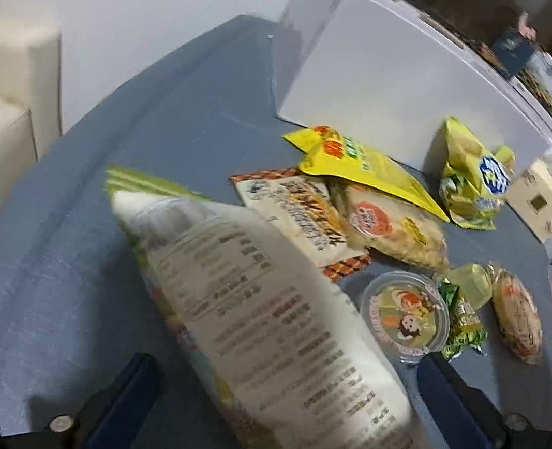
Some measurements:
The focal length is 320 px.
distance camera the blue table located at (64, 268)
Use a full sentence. The distance between the lens and the blue table located at (64, 268) is 12.1 cm.
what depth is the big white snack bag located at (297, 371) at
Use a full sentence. The big white snack bag located at (297, 371) lies at roughly 8.9 cm from the camera.
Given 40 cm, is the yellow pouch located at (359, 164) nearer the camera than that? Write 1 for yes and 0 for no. 1
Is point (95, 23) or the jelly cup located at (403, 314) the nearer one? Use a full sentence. Between point (95, 23) and the jelly cup located at (403, 314), the one more in the foreground is the jelly cup located at (403, 314).
